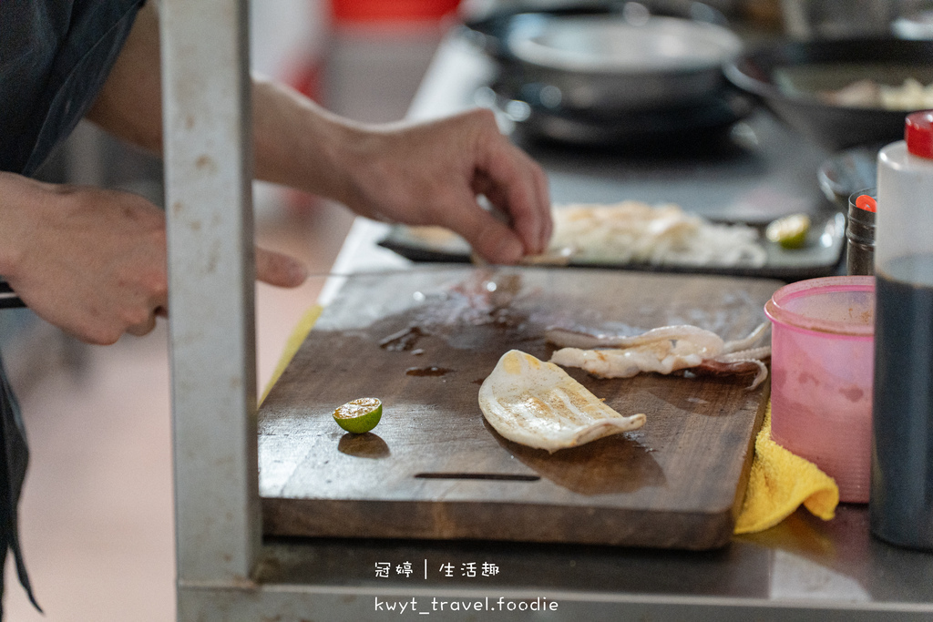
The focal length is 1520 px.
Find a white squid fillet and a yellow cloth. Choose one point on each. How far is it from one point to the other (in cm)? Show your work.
White squid fillet: at (547, 405), depth ≈ 103.9 cm
Yellow cloth: at (783, 486), depth ≈ 97.5 cm
Gap across the image ≈ 15.6 cm
Depth gap = 103.9 − 97.5 = 6.4 cm
Straight-line distance = √(gap across the image² + depth gap²) = √(15.6² + 6.4²) = 16.9 cm
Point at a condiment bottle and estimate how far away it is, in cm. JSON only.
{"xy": [860, 233], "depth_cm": 105.6}
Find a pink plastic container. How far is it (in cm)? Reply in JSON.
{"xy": [825, 377], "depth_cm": 97.5}
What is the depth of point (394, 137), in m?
1.375
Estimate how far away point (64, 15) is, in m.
1.191
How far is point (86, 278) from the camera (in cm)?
105.7
